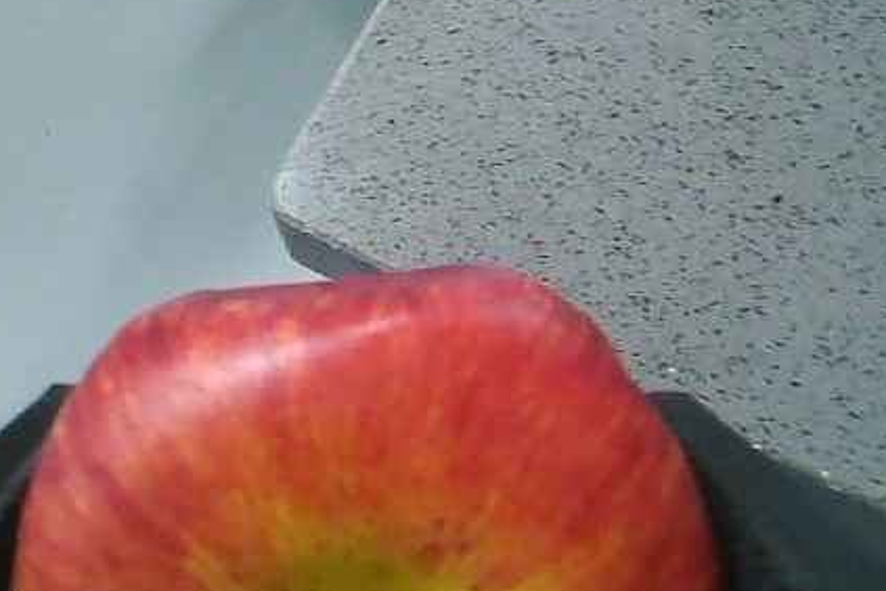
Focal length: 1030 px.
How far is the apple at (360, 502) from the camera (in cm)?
8.9
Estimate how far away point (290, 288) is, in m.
0.102
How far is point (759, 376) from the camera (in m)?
0.305
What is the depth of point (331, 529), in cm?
8.5
